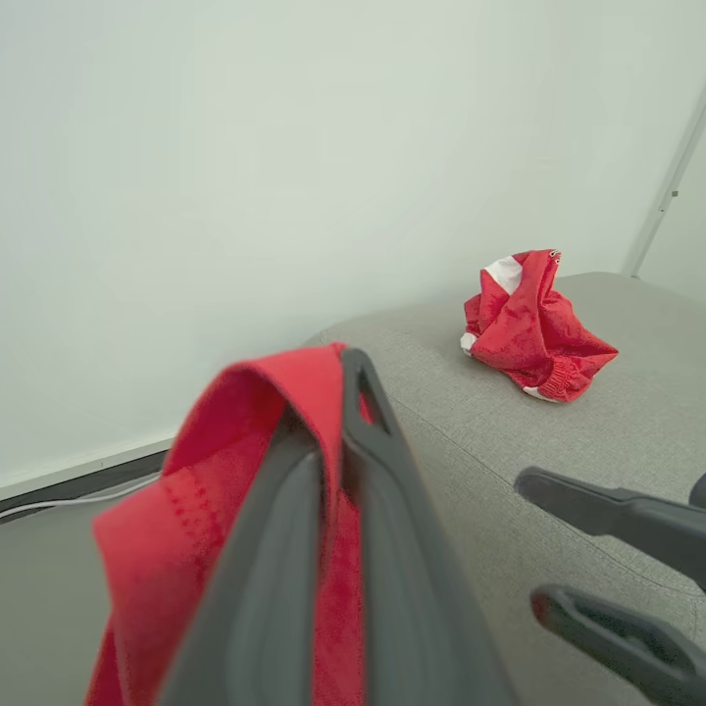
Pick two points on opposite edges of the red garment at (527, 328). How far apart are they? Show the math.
Real size ≈ 16.4 cm
Edge pixels: (490, 266), (570, 400)
Size in the image = √((570 − 490)² + (400 − 266)²) = 156 px
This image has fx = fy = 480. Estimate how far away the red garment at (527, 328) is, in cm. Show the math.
Distance = focal length × real size / size in the image = 480 × 16.4 / 156 = 50.5 cm
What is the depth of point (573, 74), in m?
0.902
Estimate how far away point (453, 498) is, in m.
0.434
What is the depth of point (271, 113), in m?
0.577
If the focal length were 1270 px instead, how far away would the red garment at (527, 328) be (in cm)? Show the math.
Distance = focal length × real size / size in the image = 1270 × 16.4 / 156 = 133.5 cm
